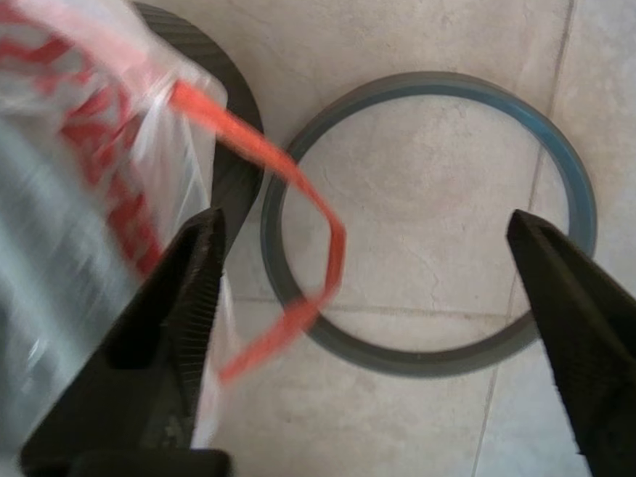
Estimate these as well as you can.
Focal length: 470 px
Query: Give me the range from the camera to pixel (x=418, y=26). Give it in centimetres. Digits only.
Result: 30
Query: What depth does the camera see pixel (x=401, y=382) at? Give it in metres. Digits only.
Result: 0.44
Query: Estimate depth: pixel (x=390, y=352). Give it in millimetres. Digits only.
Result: 424
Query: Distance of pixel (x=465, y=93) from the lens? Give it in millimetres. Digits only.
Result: 314
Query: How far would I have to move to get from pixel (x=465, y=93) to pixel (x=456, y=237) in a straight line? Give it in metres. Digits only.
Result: 0.11
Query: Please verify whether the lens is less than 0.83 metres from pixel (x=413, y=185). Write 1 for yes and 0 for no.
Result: 1
